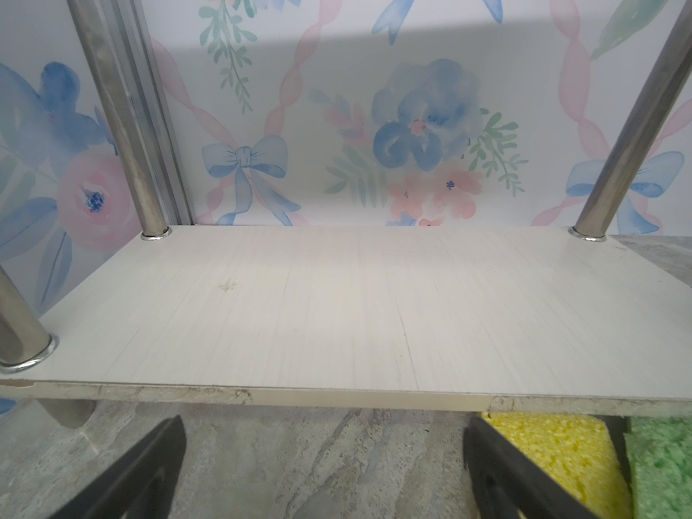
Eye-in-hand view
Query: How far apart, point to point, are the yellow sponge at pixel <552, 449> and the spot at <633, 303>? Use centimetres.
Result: 12.3 cm.
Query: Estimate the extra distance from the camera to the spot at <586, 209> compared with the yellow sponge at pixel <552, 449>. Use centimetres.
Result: 12.4 cm.
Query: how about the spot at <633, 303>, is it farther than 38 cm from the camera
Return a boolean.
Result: False
